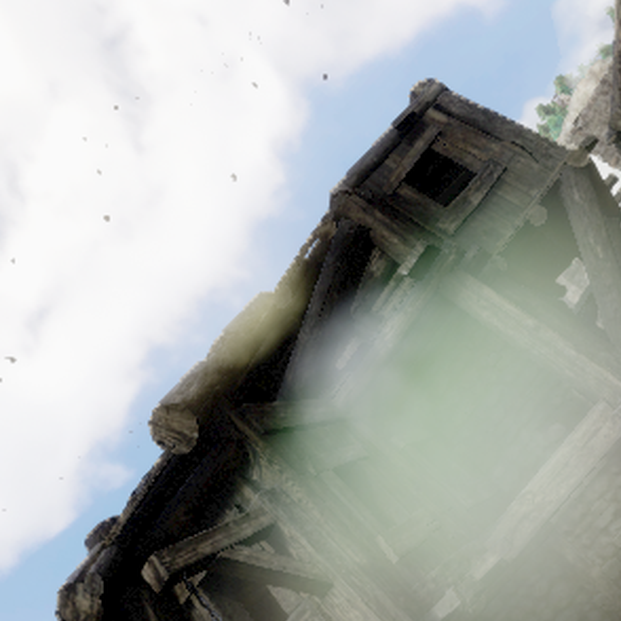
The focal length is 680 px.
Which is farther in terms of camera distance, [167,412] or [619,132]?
[619,132]

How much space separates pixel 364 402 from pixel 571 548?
363cm

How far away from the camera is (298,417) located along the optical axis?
326 inches

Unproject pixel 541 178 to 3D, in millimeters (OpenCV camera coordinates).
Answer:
(3578, -2028, 10572)

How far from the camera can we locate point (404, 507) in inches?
312

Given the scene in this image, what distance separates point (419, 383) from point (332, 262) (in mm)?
2943

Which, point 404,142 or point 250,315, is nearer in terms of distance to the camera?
point 250,315

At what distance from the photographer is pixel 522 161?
35.2 ft

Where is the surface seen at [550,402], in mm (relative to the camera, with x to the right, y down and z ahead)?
(3590, 1384, 10126)

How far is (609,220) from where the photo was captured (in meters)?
13.9

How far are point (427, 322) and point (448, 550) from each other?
10.9 ft

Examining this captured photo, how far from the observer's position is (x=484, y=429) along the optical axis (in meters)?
10.6

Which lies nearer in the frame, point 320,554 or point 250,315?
point 320,554

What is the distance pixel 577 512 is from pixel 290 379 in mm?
4602

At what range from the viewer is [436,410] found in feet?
36.0

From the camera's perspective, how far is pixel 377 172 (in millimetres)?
11931

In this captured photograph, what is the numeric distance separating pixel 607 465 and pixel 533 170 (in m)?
4.57

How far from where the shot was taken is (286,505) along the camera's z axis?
5488mm

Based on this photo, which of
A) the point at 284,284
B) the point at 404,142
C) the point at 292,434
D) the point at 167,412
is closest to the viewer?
the point at 167,412

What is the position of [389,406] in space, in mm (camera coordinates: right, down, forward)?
(1247, 1517, 10578)

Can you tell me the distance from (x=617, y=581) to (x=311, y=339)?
216 inches

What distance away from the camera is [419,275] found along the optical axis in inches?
341

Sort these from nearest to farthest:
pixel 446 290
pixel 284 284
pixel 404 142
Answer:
pixel 446 290, pixel 284 284, pixel 404 142
